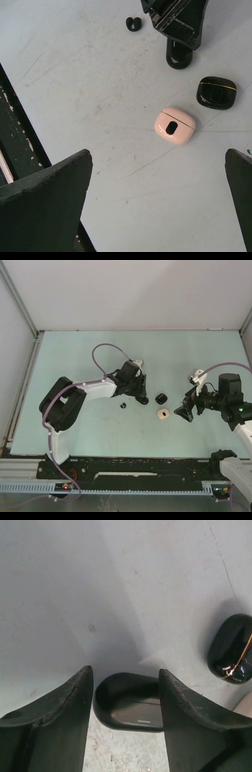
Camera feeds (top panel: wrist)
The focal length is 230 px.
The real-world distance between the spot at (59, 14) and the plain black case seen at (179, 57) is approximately 24 centimetres.
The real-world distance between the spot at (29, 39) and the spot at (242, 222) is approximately 44 centimetres.
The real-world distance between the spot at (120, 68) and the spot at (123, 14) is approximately 10 centimetres.
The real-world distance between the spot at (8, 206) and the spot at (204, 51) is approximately 33 centimetres.
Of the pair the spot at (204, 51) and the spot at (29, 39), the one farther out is the spot at (29, 39).
